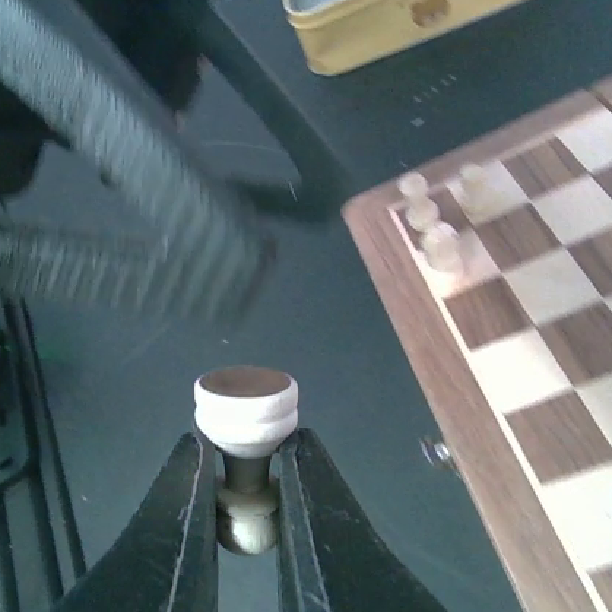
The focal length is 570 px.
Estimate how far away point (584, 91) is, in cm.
30.0
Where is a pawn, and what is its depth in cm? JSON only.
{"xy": [246, 403], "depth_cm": 8.6}
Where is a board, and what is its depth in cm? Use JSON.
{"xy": [571, 313], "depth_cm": 24.8}
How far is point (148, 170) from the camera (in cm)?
8.3
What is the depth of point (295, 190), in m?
0.156
